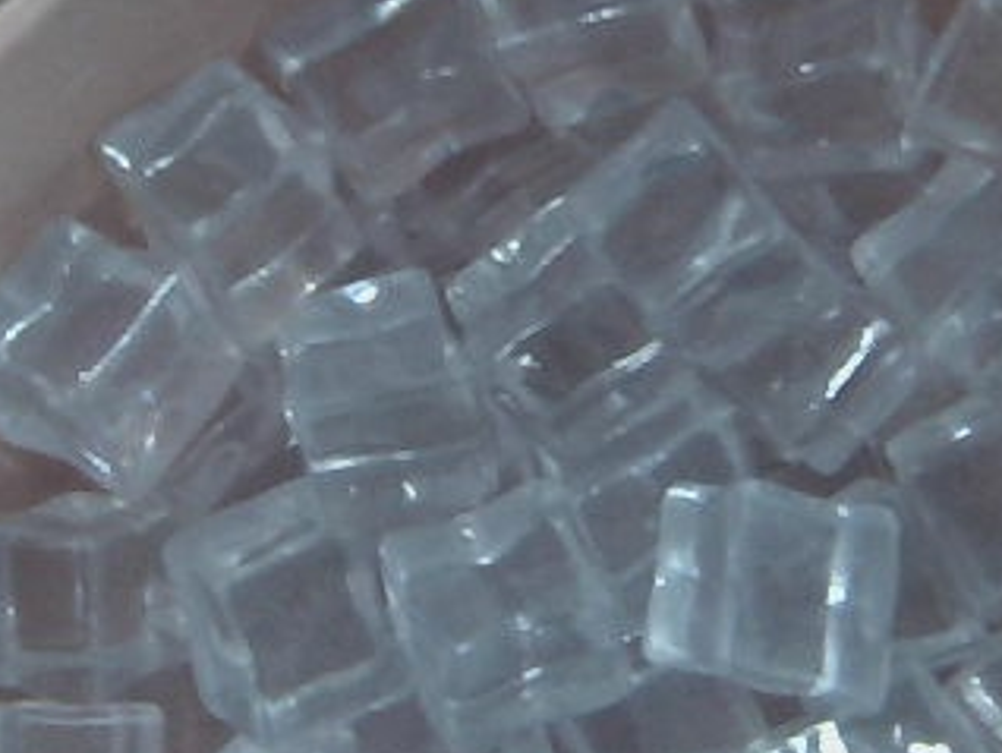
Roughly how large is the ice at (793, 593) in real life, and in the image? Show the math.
Physical size ~ 2.7 cm
Edges: (656, 566), (894, 614)
Size in pixels = sqrt((894 - 656)**2 + (614 - 566)**2) = 243 px
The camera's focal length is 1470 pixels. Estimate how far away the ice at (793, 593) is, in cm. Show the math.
Distance = focal length * physical size / size in pixels = 1470 * 2.7 / 243 = 16.3 cm
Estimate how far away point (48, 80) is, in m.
0.14
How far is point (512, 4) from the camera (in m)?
0.17
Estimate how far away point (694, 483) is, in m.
0.18
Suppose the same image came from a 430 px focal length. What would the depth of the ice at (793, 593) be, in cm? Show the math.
Distance = focal length * physical size / size in pixels = 430 * 2.7 / 243 = 4.8 cm
